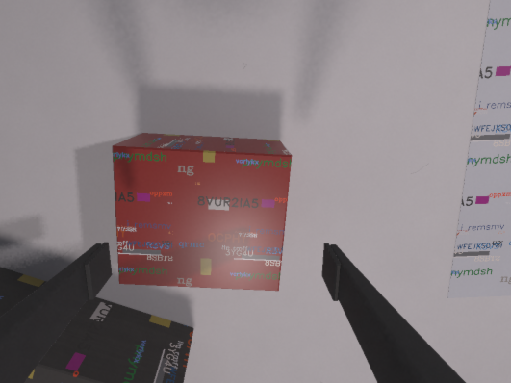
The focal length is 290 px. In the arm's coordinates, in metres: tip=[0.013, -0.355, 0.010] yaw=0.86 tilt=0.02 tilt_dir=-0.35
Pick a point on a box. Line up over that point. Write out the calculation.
Box: at (200, 211)
Going straight down, the gripper lands at: (222, 219)
Error right in the image ≈ -0.010 m
Error up in the image ≈ 0.004 m
Image right, in the arm's axes = (cos(yaw), sin(yaw)) = (cos(0.86), sin(0.86)) = (0.652, 0.758)
Image up, in the arm's axes = (-sin(yaw), cos(yaw)) = (-0.758, 0.652)
Move = error right × image right + error up × image up = -0.010 × (0.652, 0.758) + 0.004 × (-0.758, 0.652) = (-0.010, -0.005) m
Target = tip + move = (0.013, -0.355) + (-0.010, -0.005) = (0.003, -0.360) m
Length of the move = √((-0.010)² + (-0.005)²) = 0.011 m
Lined up already (within 0.02 m)? 0.011 < 0.02, so yes
